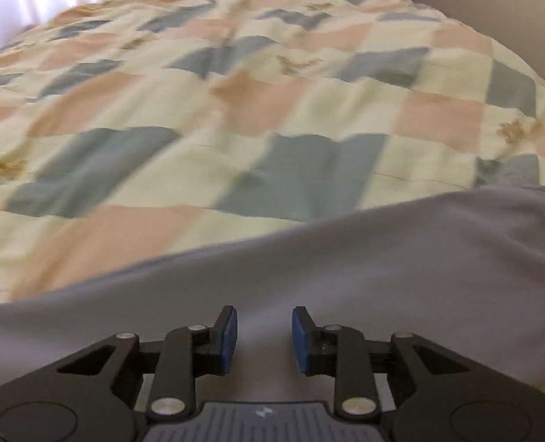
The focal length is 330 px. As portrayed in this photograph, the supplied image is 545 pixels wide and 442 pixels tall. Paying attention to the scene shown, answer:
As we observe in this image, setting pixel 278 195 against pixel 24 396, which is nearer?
pixel 24 396

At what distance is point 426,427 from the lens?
0.049 metres

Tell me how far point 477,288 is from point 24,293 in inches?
14.98

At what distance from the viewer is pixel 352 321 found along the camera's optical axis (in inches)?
8.28

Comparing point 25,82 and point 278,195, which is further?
point 25,82

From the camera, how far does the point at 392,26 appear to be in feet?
1.708

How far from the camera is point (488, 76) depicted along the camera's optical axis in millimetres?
440

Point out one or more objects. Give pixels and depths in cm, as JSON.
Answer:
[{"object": "checkered quilt", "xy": [227, 109], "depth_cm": 34.7}, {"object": "grey garment", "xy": [358, 270], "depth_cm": 23.4}]

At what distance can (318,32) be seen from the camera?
553 millimetres

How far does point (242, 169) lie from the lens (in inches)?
11.22

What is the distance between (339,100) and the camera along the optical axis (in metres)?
0.387

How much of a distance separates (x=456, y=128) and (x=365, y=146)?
0.171m

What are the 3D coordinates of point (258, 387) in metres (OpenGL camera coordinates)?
(-0.008, -0.102, -0.183)

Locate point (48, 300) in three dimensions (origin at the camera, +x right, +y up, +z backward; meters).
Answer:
(-0.173, -0.060, -0.204)

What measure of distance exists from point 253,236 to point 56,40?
682 mm

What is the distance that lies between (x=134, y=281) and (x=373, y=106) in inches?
13.50

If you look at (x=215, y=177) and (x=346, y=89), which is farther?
(x=346, y=89)

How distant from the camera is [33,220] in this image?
0.268 metres
